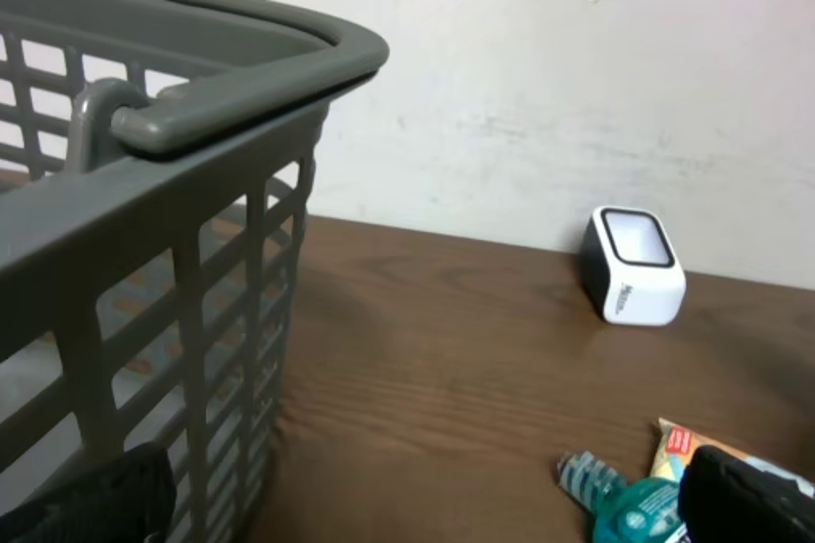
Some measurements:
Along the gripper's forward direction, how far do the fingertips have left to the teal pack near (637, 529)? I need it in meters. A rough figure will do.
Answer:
About 0.14 meters, forward only.
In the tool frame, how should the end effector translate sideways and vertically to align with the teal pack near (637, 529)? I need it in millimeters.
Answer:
Move 127 millimeters right and 192 millimeters down.
